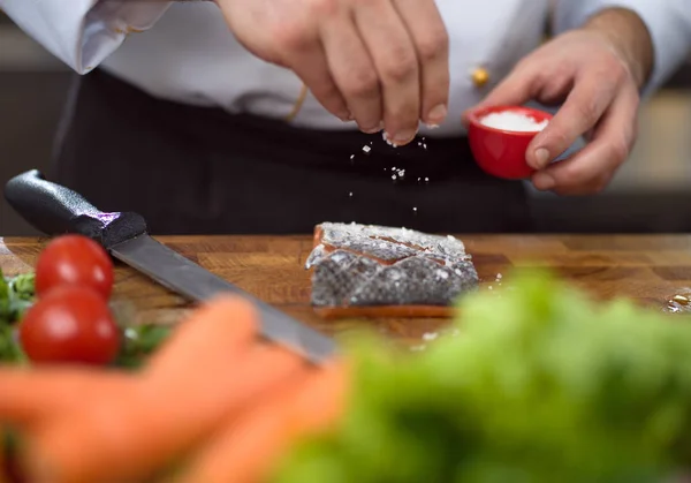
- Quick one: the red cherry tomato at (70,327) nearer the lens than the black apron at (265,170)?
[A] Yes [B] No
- [A]
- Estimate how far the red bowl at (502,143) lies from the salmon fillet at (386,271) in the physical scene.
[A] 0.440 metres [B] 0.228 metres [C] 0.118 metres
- [C]
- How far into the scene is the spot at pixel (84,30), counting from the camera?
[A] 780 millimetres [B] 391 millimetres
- [A]
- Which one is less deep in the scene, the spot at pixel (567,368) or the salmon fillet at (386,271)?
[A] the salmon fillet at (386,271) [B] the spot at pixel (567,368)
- [B]
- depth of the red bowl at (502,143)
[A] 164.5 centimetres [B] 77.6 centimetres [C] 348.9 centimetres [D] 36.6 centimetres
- [B]
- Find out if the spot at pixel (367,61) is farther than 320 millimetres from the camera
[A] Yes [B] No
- [A]
